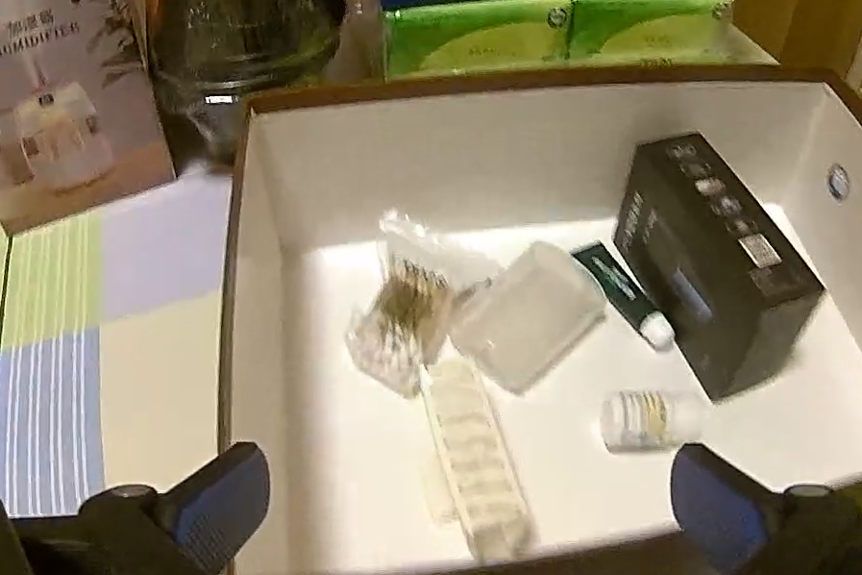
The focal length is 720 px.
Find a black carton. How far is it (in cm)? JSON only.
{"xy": [718, 264], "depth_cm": 33.1}
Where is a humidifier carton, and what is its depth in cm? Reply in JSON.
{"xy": [40, 53], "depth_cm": 34.8}
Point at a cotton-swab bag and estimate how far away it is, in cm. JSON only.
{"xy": [406, 308], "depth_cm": 36.5}
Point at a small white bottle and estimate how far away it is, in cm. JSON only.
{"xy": [646, 418], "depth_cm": 32.9}
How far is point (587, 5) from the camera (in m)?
0.463
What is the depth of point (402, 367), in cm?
35.7
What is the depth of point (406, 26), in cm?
44.6
